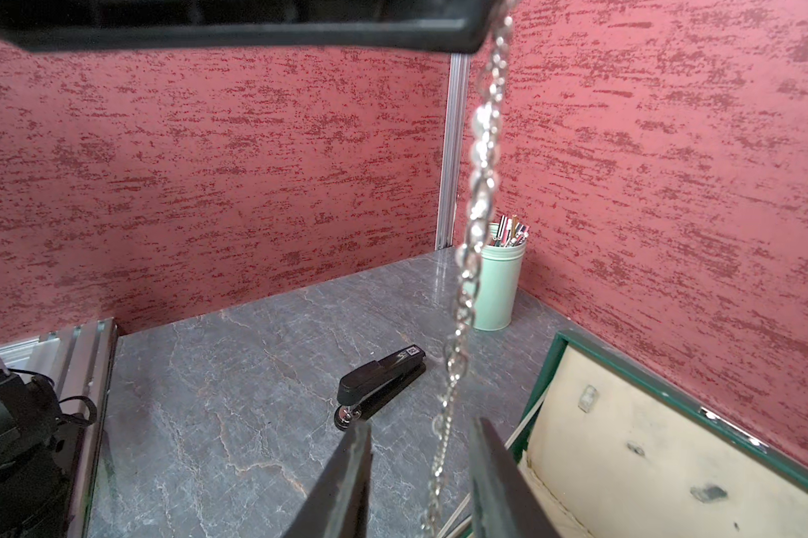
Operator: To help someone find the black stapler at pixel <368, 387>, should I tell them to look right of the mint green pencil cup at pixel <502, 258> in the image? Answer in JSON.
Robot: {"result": "no"}
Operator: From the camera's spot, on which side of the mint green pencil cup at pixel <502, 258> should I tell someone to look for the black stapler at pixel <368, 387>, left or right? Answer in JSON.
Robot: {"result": "left"}
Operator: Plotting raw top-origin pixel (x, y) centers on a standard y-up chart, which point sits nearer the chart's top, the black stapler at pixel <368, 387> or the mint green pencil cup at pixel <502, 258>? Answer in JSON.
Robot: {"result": "the black stapler"}
